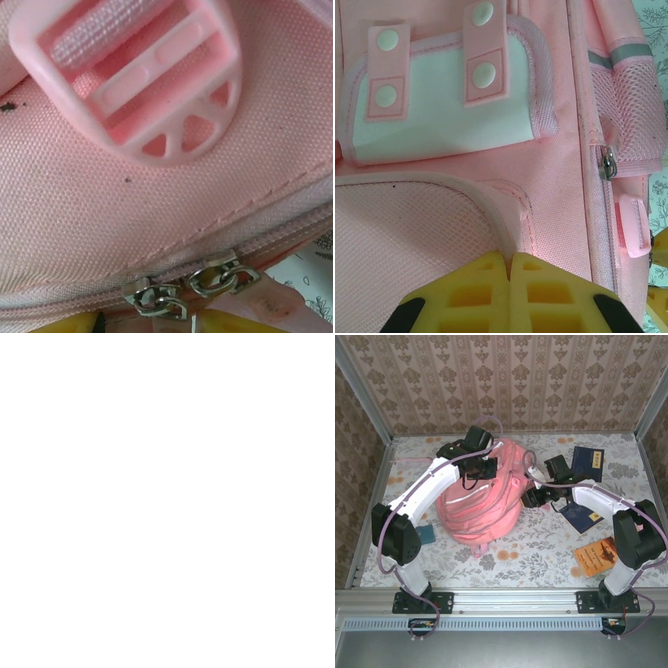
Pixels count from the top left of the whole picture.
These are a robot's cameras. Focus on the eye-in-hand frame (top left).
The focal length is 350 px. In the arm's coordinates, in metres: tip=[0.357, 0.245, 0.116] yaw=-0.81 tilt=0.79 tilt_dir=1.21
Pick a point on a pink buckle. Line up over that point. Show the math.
Pink buckle: pixel (142, 79)
Where the gripper would land: (150, 325)
Error right in the picture ≈ 0.019 m (measured in the arm's xy plane; from this camera angle, the point appears left of the landing spot)
Error up in the picture ≈ 0.044 m
Picture right, in the arm's axes = (cos(yaw), sin(yaw)) = (cos(-0.81), sin(-0.81)) = (0.689, -0.724)
Picture up, in the arm's axes = (-sin(yaw), cos(yaw)) = (0.724, 0.689)
Move = error right × picture right + error up × picture up = 0.019 × (0.689, -0.724) + 0.044 × (0.724, 0.689) = (0.045, 0.017) m
Goal = tip + move = (0.357, 0.245) + (0.045, 0.017) = (0.402, 0.262) m
Distance to move = √(0.045² + 0.017²) = 0.048 m
Lined up before the move (within 0.02 m)? 0.048 ≥ 0.02, so no
